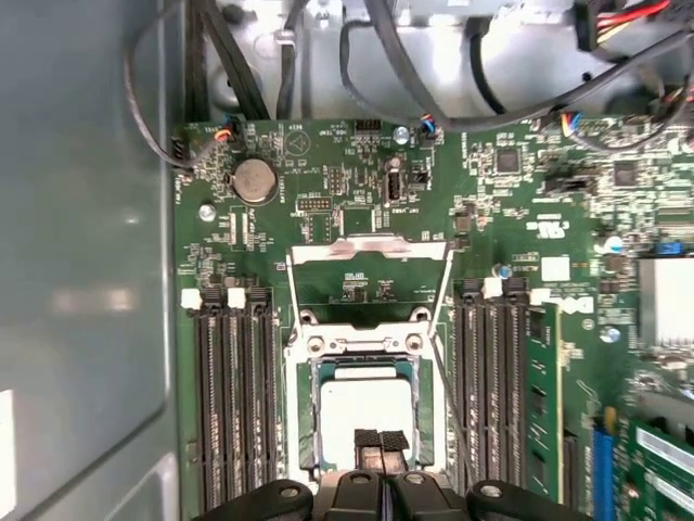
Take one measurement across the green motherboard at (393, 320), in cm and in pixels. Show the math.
Actual size: about 24.0 cm
Edges: (178, 320), (685, 320)
Size in the image = 685 - 178 = 507 px
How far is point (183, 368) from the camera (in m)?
0.205
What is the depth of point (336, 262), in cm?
20.7
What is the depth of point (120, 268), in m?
0.163
